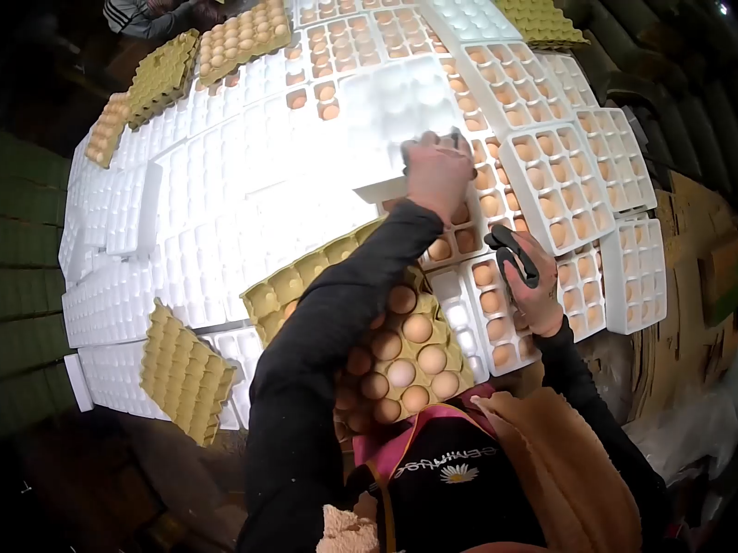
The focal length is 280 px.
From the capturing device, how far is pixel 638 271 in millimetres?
406

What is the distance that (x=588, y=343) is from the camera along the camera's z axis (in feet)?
4.112

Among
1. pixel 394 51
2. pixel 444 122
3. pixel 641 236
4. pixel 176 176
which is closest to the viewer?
pixel 444 122

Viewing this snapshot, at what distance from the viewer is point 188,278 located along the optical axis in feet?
1.908

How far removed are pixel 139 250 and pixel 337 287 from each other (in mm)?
728

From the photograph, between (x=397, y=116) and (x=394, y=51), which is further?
(x=394, y=51)

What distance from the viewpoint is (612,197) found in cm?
43.1

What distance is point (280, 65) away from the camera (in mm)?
558

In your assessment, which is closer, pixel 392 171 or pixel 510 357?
pixel 392 171

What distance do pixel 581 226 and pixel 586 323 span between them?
0.219 meters

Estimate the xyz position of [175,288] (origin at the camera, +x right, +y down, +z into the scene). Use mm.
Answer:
(-492, 34, 596)

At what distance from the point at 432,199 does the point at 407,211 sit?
0.099ft

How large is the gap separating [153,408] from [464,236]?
1.020 metres

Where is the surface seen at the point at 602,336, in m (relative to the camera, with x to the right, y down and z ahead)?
(1.227, 0.336, 1.098)

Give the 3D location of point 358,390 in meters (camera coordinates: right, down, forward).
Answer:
(-0.018, 0.174, 0.408)

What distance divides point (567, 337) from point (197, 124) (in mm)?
943

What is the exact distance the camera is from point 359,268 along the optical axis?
270mm

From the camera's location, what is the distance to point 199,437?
1.817 ft

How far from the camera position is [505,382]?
1096mm

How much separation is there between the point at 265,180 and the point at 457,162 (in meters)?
0.435

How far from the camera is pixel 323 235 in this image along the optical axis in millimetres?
545

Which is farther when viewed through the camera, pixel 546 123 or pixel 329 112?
pixel 329 112

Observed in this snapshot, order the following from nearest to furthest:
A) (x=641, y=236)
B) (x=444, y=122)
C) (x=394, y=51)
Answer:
(x=444, y=122), (x=641, y=236), (x=394, y=51)
